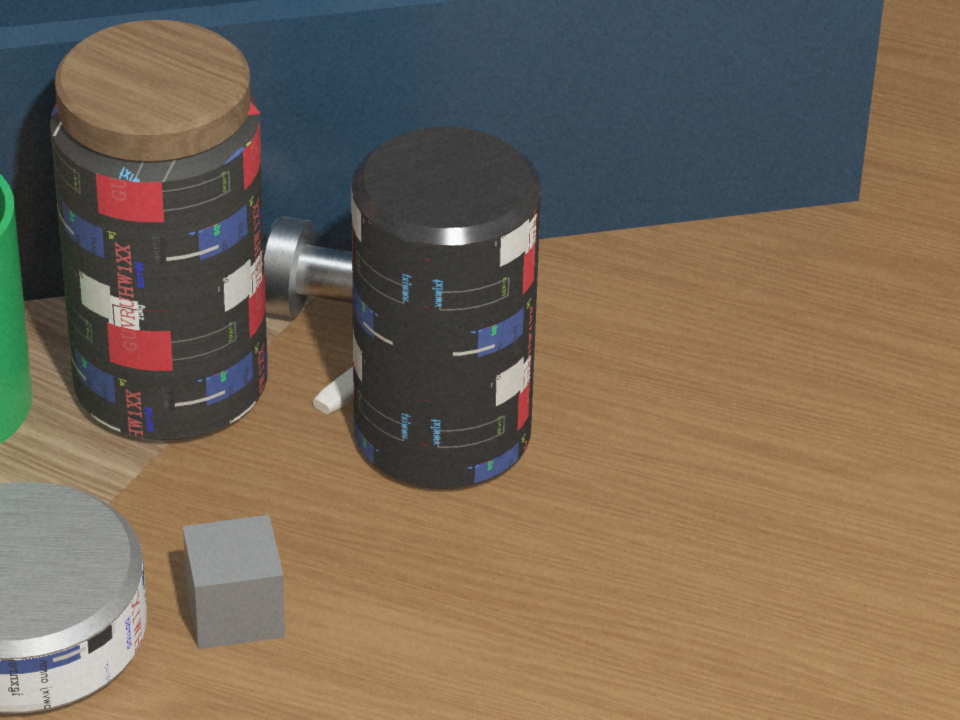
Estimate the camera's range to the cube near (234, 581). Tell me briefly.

The camera is 1066mm from the cube near (234, 581).

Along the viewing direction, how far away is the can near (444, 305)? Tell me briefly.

Roughly 1084mm.

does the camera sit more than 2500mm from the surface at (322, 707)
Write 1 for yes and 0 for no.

0

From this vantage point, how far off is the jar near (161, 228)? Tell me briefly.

The camera is 1090mm from the jar near (161, 228).

